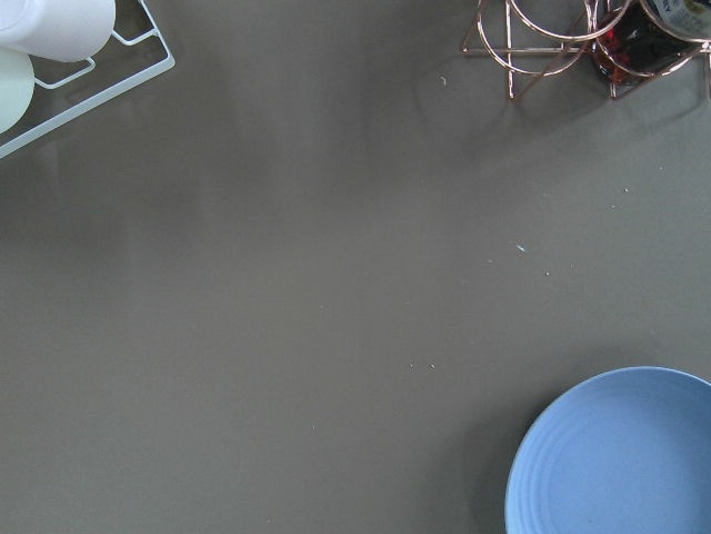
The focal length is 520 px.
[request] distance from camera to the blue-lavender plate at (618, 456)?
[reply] 431 millimeters
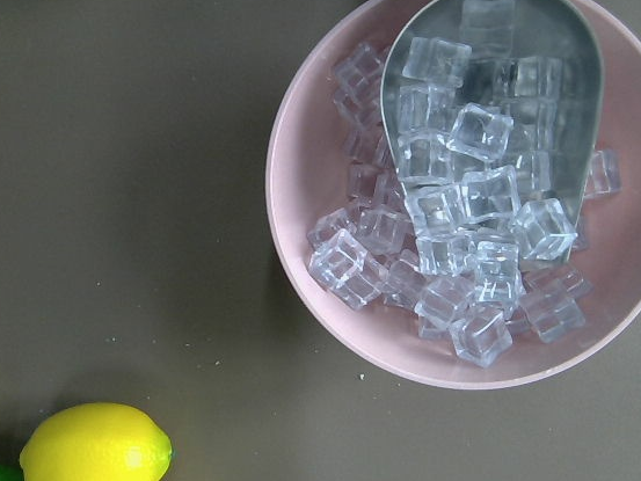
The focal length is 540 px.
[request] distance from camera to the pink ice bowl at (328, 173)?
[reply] 329 millimeters
